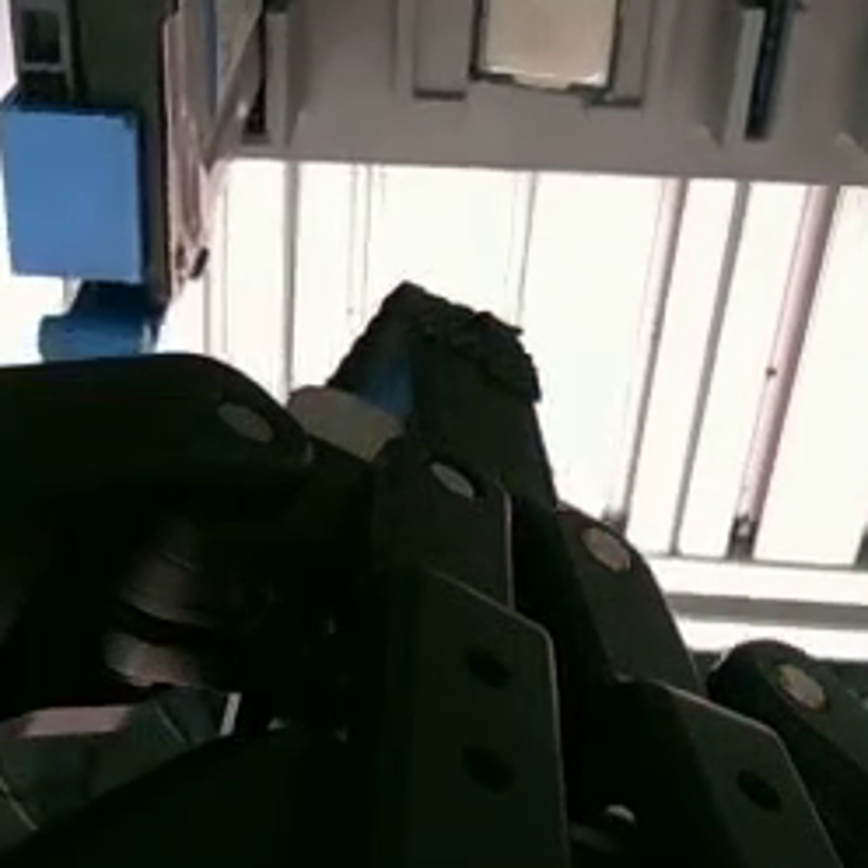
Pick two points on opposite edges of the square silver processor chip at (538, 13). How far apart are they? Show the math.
Real size ≈ 3.2 cm
Opposite edges: (482, 8), (618, 21)
Size in the image = √((618 - 482)² + (21 - 8)²) = 137 px
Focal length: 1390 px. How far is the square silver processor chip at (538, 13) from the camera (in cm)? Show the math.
Depth = focal length · real size / size in the image = 1390 · 3.2 / 137 = 32.5 cm
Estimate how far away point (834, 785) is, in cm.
11.4
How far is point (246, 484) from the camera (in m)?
0.111
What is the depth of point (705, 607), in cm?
44.1
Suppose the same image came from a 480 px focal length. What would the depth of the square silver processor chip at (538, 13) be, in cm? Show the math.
Depth = focal length · real size / size in the image = 480 · 3.2 / 137 = 11.2 cm
